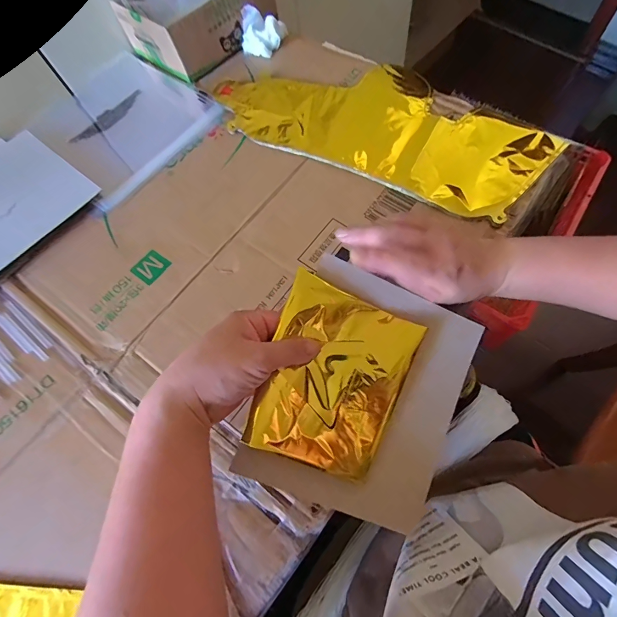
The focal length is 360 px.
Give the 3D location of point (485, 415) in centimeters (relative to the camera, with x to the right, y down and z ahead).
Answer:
(25.3, 15.2, 49.8)

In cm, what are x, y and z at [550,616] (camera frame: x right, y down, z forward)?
(13.2, 16.7, 18.7)

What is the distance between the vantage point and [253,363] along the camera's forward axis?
26.2cm

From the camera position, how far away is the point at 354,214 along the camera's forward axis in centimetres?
40.7

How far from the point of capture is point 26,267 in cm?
43.6

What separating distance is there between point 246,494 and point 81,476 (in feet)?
0.470

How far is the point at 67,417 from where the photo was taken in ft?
1.162

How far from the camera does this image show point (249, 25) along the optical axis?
0.515 m

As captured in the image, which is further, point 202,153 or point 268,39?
point 268,39

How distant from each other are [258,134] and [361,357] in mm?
324

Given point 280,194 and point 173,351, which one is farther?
point 280,194

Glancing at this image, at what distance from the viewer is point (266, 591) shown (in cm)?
28.8

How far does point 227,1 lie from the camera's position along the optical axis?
493 mm

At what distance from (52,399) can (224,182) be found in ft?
0.942

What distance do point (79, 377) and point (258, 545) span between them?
9.08 inches

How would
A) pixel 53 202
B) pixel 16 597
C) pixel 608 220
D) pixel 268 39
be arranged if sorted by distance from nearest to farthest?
pixel 16 597, pixel 53 202, pixel 268 39, pixel 608 220

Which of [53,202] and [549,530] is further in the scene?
[53,202]

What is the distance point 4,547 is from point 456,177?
547 millimetres

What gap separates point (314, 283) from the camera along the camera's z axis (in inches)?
12.09

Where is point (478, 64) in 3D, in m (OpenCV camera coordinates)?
(0.748, -1.064, 1.525)

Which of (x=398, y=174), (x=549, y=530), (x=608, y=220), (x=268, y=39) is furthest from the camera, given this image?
(x=608, y=220)

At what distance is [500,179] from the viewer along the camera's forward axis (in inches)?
15.84

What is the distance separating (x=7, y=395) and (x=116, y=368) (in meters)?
0.105
